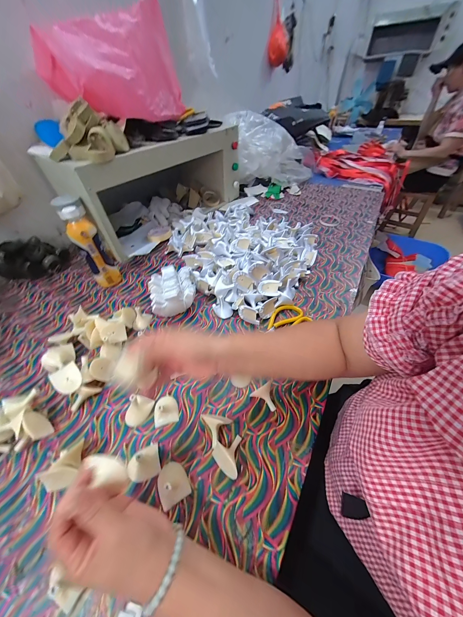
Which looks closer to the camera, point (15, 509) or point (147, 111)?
point (15, 509)

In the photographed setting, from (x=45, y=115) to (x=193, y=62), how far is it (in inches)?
32.08

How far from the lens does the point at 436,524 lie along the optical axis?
0.579 feet

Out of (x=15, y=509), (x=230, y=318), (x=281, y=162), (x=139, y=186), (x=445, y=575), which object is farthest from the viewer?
(x=281, y=162)

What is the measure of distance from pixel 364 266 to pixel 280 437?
56.6 centimetres

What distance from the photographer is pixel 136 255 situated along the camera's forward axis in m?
0.73

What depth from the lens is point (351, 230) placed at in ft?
2.64

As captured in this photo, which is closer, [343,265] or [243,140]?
[343,265]

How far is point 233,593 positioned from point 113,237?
779mm

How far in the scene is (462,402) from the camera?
0.492 ft

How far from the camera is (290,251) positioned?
0.64 metres

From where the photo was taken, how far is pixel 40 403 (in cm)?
40.6

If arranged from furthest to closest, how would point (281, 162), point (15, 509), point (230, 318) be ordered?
point (281, 162)
point (230, 318)
point (15, 509)

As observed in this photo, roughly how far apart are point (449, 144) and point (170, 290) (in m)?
2.00

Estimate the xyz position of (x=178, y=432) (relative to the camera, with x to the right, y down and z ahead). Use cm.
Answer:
(-9.1, 21.3, 36.3)

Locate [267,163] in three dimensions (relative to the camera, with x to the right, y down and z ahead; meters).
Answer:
(0.171, -0.690, 1.008)

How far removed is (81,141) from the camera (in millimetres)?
559

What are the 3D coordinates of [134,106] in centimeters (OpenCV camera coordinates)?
(-28.5, -59.1, 61.9)

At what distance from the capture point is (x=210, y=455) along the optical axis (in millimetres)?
337

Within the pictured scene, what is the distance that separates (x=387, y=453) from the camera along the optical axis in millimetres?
201

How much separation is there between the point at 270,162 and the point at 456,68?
4.771 feet

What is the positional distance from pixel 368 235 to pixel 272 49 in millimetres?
1600
